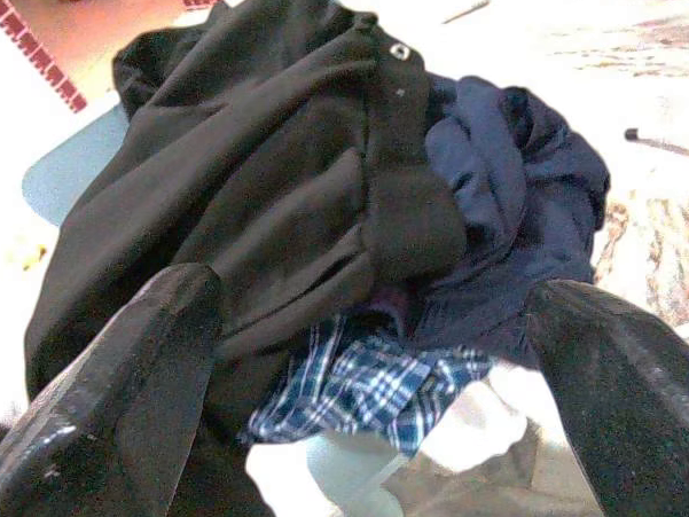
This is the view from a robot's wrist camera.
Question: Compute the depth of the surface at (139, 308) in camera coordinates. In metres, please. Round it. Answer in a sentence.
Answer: The estimated depth of the surface at (139, 308) from the camera is 0.07 m.

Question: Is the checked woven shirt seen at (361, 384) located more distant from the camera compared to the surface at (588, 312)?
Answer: Yes.

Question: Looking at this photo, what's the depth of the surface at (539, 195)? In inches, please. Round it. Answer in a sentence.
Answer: Looking through the camera, the surface at (539, 195) is about 12 in away.

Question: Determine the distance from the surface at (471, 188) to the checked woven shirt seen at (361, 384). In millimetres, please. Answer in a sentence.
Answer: The segment joining the surface at (471, 188) and the checked woven shirt seen at (361, 384) has a length of 123 mm.

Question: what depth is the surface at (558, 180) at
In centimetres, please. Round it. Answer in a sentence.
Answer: The z-distance from the camera to the surface at (558, 180) is 31 cm.

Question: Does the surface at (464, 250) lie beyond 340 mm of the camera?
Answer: No.

